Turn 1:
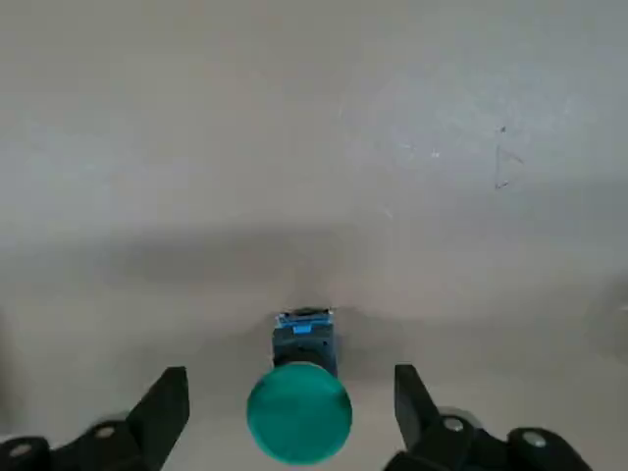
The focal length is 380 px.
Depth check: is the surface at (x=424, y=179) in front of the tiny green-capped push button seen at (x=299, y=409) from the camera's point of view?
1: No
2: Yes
1
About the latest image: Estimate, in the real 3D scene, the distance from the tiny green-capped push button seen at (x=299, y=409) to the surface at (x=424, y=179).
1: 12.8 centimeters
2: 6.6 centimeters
1
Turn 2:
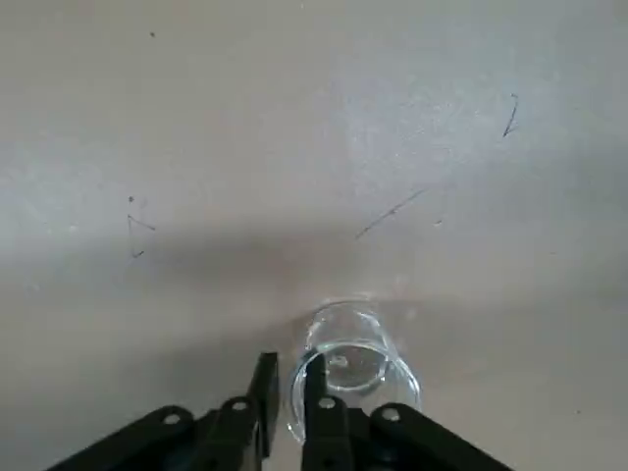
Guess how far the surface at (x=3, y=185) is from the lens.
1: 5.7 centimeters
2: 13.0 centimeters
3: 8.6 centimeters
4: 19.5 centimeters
4
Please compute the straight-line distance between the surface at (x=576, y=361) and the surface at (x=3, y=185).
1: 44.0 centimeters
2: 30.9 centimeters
2
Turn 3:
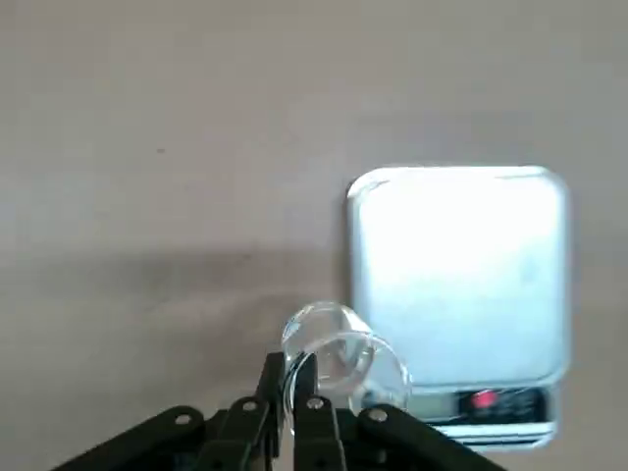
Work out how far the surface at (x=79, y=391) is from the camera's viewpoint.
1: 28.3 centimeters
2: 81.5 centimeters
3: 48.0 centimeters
1
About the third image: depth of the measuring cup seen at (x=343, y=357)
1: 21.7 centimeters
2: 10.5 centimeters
1
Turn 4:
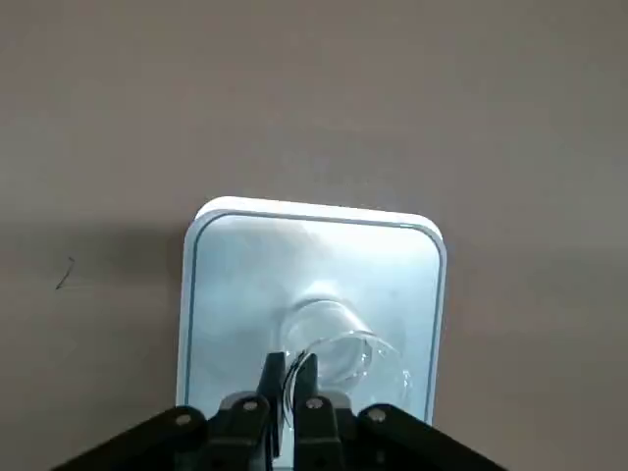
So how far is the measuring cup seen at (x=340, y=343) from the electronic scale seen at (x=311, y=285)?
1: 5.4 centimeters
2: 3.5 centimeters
2
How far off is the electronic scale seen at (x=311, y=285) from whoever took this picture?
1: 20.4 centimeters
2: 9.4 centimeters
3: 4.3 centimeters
1
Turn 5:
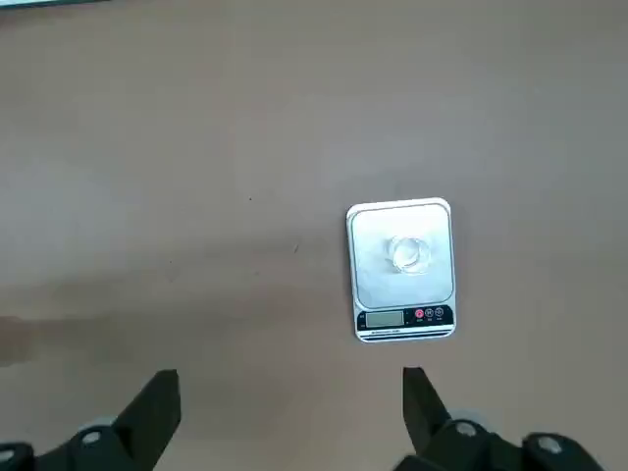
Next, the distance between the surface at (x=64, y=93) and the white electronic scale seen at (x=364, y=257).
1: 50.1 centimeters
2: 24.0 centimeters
1
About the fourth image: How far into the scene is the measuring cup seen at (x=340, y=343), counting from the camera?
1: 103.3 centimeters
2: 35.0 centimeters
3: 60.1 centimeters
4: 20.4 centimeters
4
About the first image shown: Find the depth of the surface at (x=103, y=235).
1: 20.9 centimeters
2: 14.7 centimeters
1
